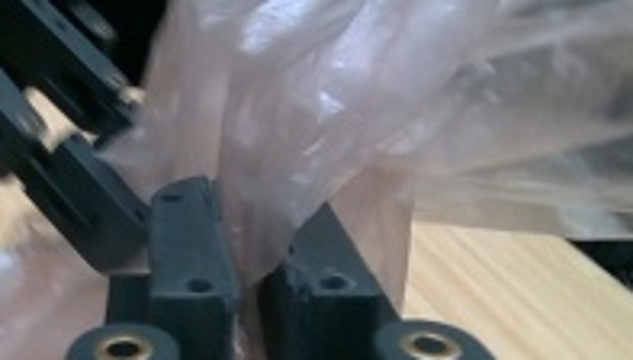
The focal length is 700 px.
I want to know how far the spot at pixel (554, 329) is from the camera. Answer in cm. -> 51.9 cm
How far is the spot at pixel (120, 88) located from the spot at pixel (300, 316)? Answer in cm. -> 14.1 cm
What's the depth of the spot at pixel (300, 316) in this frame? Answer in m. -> 0.079 m
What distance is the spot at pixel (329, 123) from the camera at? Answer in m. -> 0.104 m
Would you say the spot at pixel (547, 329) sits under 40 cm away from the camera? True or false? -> false
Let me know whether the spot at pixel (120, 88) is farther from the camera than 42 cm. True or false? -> false
